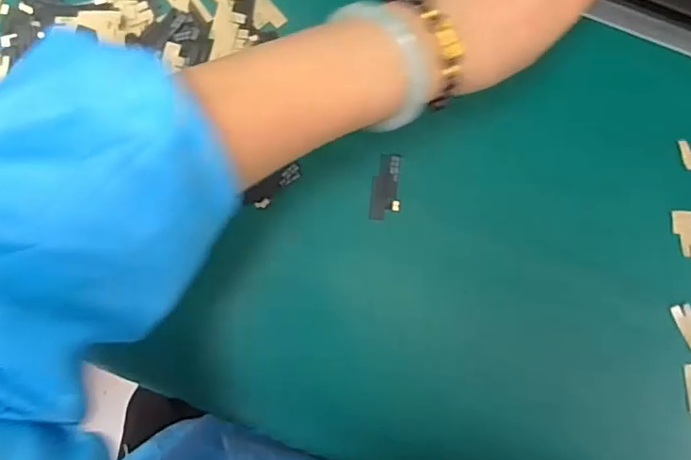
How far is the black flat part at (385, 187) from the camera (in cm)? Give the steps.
Endpoints: (389, 154), (383, 219)
Real span: about 3.9 cm
Span in pixels = sqrt((389 - 383)^2 + (219 - 154)^2) = 65 px
Focal length: about 570 px
Depth = focal length * real span / span in pixels = 570 * 3.9 / 65 = 34.2 cm
